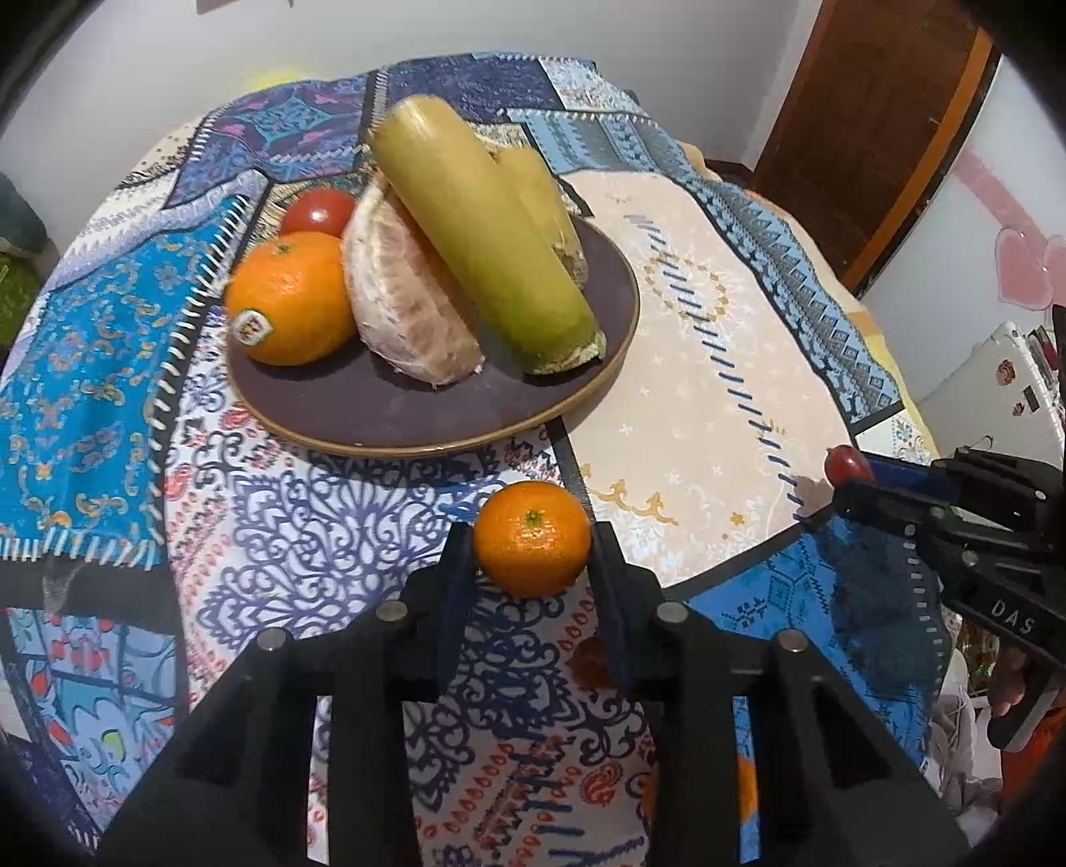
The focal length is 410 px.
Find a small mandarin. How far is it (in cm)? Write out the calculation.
Pixel: (532, 539)
Endpoints: (473, 539), (591, 539)
Size in the image = 591 - 473 = 118 px
Physical size ≈ 3.2 cm
Depth = focal length · physical size / size in the image = 410 · 3.2 / 118 = 11.1 cm
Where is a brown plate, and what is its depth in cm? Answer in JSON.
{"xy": [414, 414], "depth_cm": 13.8}
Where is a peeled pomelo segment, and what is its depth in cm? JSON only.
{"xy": [407, 301], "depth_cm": 12.6}
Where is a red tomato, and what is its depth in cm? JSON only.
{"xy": [320, 211], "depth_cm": 15.5}
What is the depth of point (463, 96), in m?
0.313
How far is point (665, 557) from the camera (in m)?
0.135
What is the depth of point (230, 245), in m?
0.189
